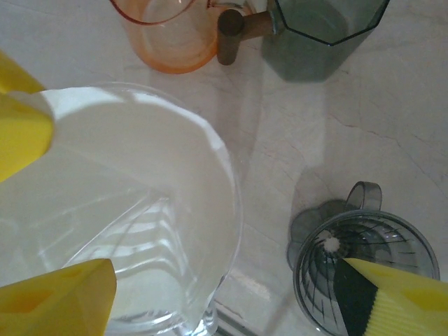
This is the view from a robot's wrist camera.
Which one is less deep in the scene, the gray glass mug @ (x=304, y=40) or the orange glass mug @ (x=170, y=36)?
I'd say the gray glass mug.

